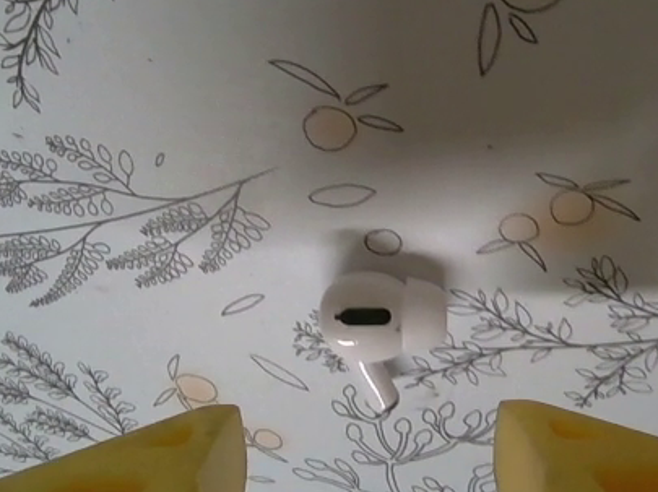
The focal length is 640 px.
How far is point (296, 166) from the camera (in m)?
0.106
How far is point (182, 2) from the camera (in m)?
0.095
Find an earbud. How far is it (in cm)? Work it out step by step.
Position in the image: (377, 319)
Endpoints: (328, 288), (412, 351)
Size in the image = √((412 - 328)² + (351 - 288)²) = 105 px
Real size ≈ 1.8 cm
Depth = focal length · real size / size in the image = 640 · 1.8 / 105 = 11.0 cm
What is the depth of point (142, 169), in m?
0.112
